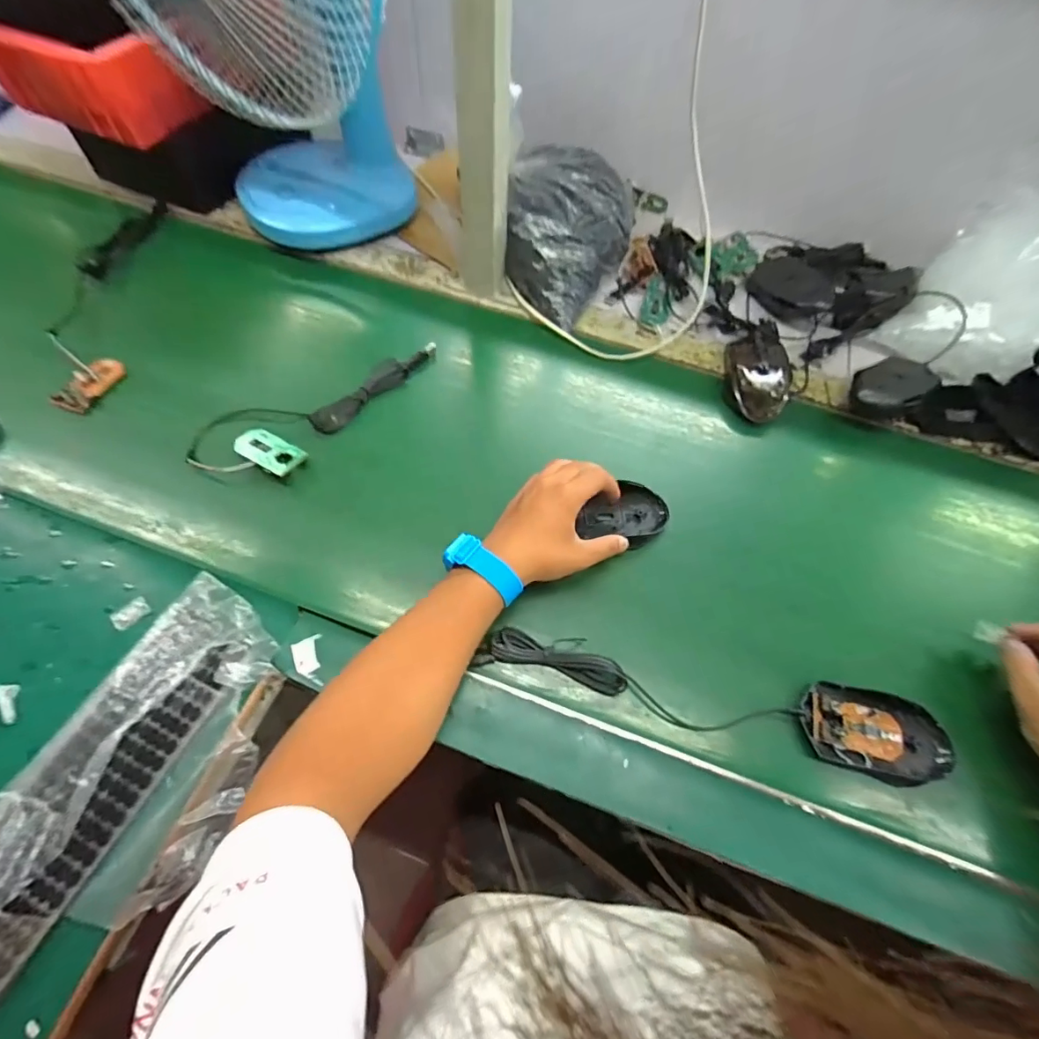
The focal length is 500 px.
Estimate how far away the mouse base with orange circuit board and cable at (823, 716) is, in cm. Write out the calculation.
Endpoints: (487, 634), (956, 760)
Actual span ~ 39.0 cm
Apparent span = sqrt((956 - 487)**2 + (760 - 634)**2) = 486 px
Distance from the camera = focal length * actual span / apparent span = 500 * 39.0 / 486 = 40.1 cm
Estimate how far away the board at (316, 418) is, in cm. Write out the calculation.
Endpoints: (191, 440), (433, 358)
Actual span ~ 26.7 cm
Apparent span = sqrt((433 - 191)**2 + (440 - 358)**2) = 256 px
Distance from the camera = focal length * actual span / apparent span = 500 * 26.7 / 256 = 52.1 cm
